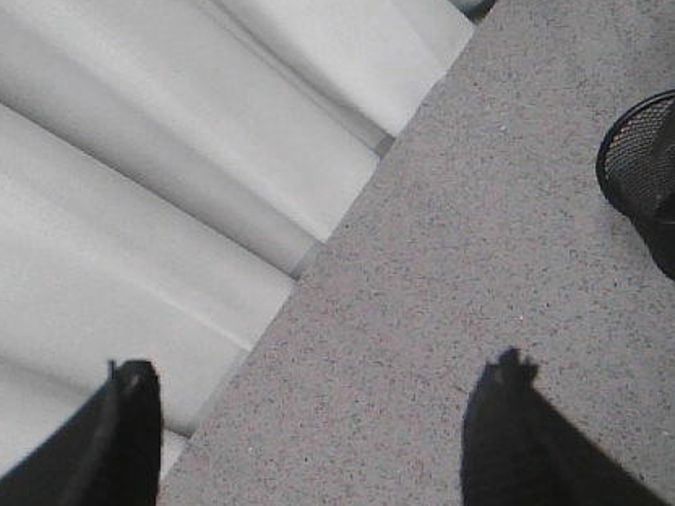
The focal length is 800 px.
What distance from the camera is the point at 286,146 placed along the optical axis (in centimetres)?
62.1

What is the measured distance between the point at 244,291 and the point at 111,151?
0.163 meters

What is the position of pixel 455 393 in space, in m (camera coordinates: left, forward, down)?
(-0.081, 0.566, 0.096)

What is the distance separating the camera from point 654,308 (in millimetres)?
515

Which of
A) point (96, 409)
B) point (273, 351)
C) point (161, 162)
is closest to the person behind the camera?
point (96, 409)

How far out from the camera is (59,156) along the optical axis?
508 millimetres

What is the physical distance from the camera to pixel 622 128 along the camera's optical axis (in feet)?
1.555

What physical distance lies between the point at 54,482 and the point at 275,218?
22.95 inches

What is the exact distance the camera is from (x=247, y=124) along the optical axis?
58.5 centimetres

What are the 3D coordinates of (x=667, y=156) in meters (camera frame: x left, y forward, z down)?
(-0.196, 0.480, -0.058)

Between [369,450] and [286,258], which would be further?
[286,258]

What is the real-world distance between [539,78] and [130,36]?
334 millimetres

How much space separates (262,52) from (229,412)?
0.292 metres

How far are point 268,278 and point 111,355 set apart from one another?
14.2cm

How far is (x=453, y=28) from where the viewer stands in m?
0.691

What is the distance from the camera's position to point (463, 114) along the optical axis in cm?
67.8

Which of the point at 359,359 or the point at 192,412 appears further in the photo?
the point at 192,412

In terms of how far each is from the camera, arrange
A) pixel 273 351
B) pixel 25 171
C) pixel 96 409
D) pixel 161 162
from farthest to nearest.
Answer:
1. pixel 273 351
2. pixel 161 162
3. pixel 25 171
4. pixel 96 409

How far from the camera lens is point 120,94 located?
526mm

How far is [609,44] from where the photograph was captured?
0.630 meters

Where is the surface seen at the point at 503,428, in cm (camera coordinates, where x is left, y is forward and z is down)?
(-2.0, 9.9, 2.1)

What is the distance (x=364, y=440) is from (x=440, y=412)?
0.061 metres

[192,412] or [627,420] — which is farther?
[192,412]
